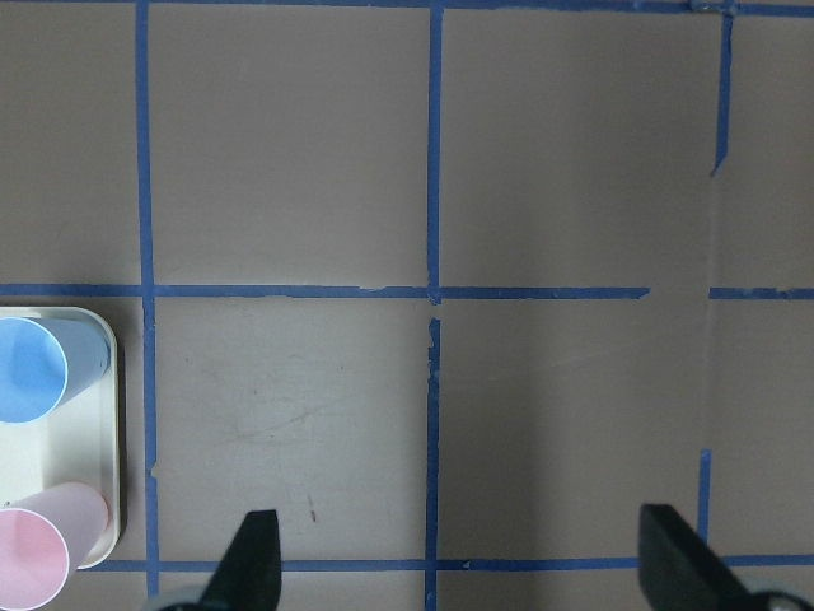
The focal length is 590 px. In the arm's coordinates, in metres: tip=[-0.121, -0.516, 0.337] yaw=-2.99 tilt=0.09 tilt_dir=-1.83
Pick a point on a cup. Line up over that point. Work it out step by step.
Cup: at (64, 527)
Spot straight below the gripper: (413, 364)
Error right in the picture: about -0.261 m
Error up in the picture: about -0.106 m
Picture right, in the arm's axes = (cos(yaw), sin(yaw)) = (cos(-2.99), sin(-2.99)) = (-0.989, -0.151)
Picture up, in the arm's axes = (-sin(yaw), cos(yaw)) = (0.151, -0.989)
Move = error right * picture right + error up * picture up = -0.261 * (-0.989, -0.151) + (-0.106) * (0.151, -0.989) = (0.242, 0.144) m
New position = tip + move = (-0.121, -0.516) + (0.242, 0.144) = (0.121, -0.372) m
Length of the move = sqrt(0.242^2 + 0.144^2) = 0.282 m
Lined up already (within 0.02 m)? 0.282 >= 0.02, so no
